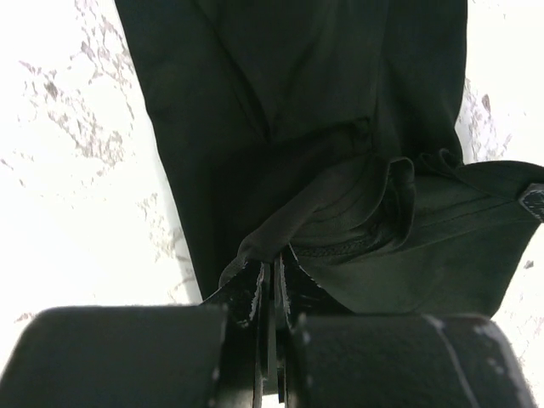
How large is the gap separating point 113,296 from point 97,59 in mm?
146

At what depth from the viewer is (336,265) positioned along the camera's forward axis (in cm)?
17.3

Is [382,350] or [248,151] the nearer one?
[382,350]

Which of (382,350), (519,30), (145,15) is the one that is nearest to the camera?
(382,350)

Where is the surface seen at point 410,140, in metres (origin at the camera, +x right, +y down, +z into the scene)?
(0.094, -0.045, 0.233)

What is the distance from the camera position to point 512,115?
267mm

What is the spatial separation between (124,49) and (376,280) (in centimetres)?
19.8

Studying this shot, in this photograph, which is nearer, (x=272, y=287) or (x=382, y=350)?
(x=382, y=350)

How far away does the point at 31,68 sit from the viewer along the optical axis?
17.9 centimetres

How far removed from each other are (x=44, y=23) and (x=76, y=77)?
0.096ft

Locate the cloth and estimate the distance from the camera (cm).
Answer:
(340, 170), 16.9 cm

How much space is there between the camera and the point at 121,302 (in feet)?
0.72

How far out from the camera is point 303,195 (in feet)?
0.50

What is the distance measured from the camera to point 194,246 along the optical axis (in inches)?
8.63

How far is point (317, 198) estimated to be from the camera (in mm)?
153

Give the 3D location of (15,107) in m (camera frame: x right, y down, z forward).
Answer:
(-0.144, -0.054, 0.181)

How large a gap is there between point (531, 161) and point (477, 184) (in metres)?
0.15

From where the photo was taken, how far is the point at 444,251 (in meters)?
0.20
